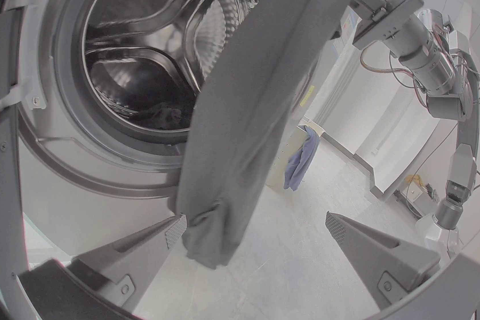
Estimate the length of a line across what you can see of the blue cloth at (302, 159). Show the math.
Real size ≈ 8.9 cm
Edge pixels: (291, 156), (311, 162)
Apparent size = sqrt((311 - 291)^2 + (162 - 156)^2) = 21 px
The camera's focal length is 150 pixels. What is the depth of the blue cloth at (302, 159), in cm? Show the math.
Distance from the camera = focal length * real size / apparent size = 150 * 8.9 / 21 = 63.6 cm
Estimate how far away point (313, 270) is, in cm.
35.8
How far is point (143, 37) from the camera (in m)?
0.259
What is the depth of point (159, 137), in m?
0.239
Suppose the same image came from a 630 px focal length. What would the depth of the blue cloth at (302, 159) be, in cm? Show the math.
Distance from the camera = focal length * real size / apparent size = 630 * 8.9 / 21 = 267.0 cm
